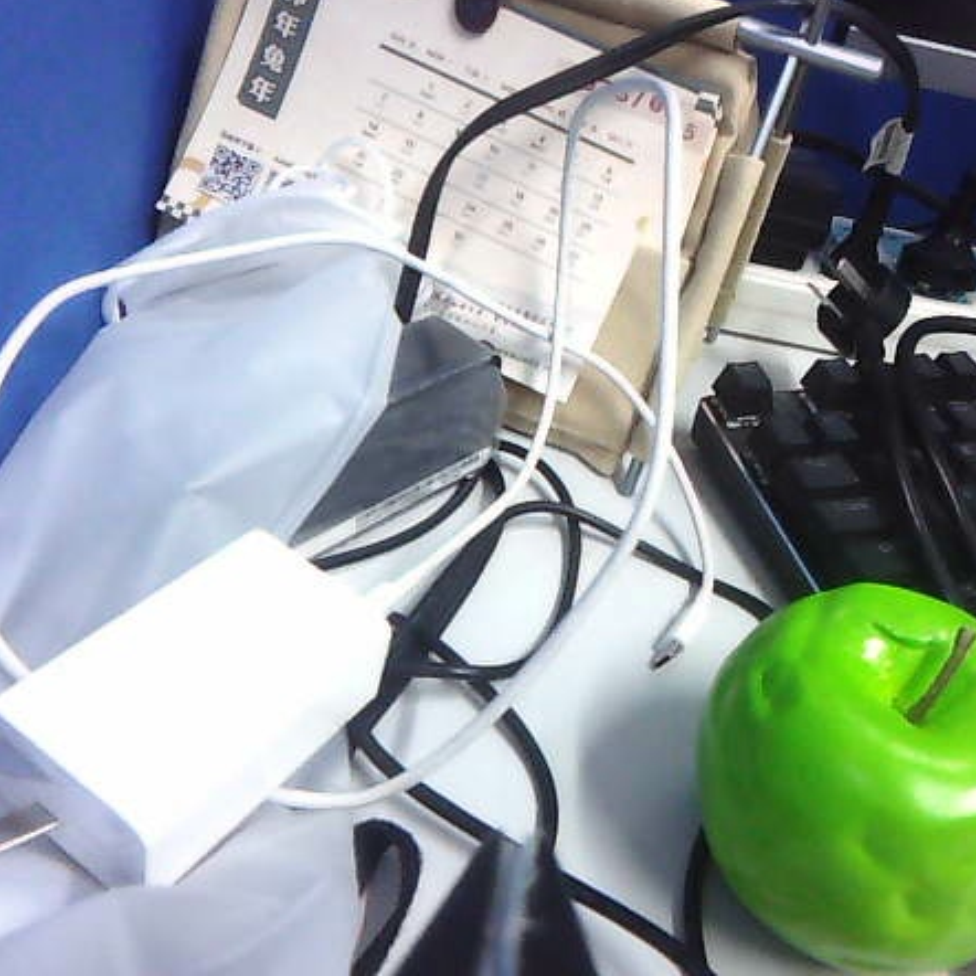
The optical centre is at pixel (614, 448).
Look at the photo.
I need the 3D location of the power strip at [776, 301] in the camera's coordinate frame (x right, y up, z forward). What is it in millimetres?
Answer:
(73, 67, 456)
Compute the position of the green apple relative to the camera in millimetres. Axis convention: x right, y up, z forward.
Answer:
(54, -60, 197)
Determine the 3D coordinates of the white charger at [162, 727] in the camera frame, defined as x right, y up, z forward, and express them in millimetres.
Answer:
(-87, -54, 194)
